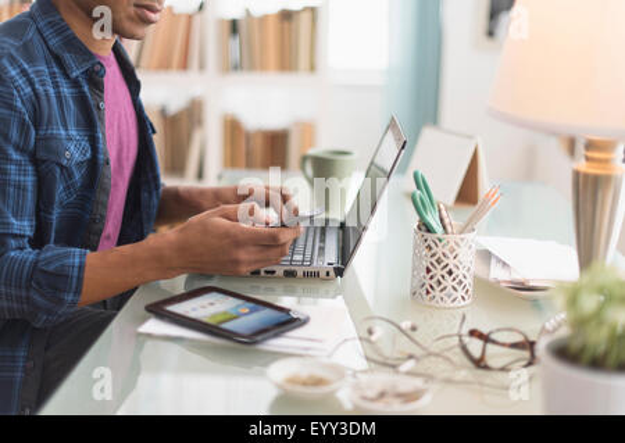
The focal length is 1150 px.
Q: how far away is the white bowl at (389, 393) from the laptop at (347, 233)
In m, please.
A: 0.54
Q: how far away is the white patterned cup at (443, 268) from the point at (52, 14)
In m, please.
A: 0.69
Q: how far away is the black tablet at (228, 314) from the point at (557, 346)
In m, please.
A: 0.44
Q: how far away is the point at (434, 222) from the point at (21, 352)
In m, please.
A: 0.59
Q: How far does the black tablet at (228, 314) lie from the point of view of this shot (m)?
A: 1.39
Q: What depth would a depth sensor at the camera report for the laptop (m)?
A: 1.72
